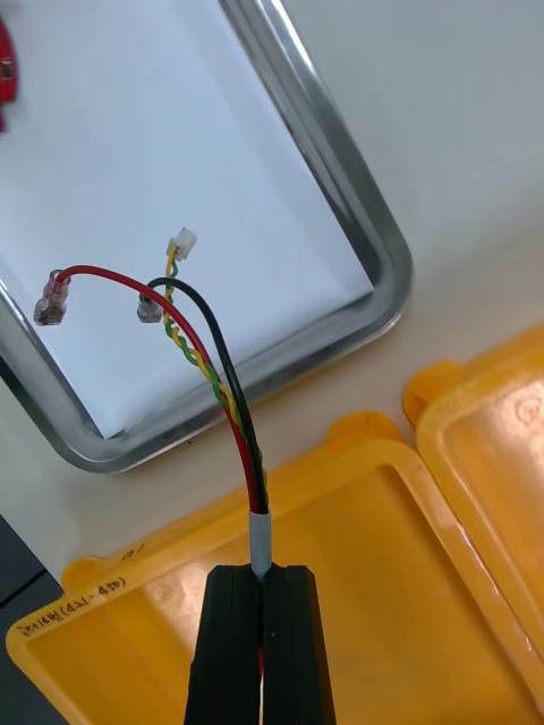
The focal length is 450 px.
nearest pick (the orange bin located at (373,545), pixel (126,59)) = pixel (126,59)
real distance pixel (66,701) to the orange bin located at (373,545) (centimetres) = 24.3
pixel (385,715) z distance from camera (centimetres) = 36.9
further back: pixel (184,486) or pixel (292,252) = pixel (184,486)
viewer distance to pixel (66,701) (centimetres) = 30.9
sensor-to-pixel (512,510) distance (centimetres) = 31.1
